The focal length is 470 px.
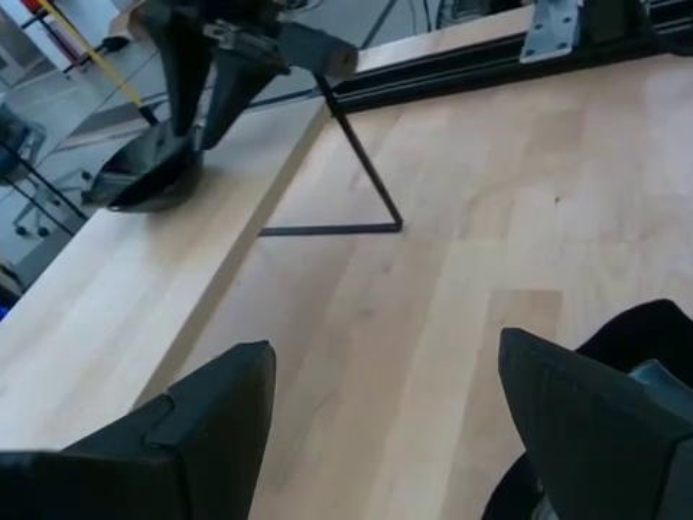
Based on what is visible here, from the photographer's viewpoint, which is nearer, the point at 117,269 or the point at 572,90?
the point at 117,269

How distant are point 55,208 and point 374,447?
349.4 centimetres

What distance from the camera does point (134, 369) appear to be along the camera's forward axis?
0.231 m

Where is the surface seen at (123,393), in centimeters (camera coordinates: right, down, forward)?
(-10.8, 6.4, 22.2)

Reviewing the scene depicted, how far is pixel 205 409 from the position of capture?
6.8cm

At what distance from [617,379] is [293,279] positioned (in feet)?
1.300

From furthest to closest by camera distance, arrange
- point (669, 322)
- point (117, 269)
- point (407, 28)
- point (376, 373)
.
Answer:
1. point (407, 28)
2. point (376, 373)
3. point (117, 269)
4. point (669, 322)

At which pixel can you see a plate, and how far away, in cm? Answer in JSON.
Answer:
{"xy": [660, 360], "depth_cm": 26.1}

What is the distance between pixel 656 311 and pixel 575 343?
5.4 cm

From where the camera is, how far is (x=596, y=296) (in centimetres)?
31.4

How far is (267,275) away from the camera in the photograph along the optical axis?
0.484 m

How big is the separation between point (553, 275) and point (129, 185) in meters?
0.307

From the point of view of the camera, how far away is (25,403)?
25.2 centimetres

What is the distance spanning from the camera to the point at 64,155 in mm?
3937

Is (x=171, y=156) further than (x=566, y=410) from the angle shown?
Yes

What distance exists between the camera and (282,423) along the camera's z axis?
355 millimetres

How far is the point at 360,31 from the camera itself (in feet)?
9.679

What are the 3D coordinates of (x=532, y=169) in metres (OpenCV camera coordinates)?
(0.164, -0.080, 0.418)
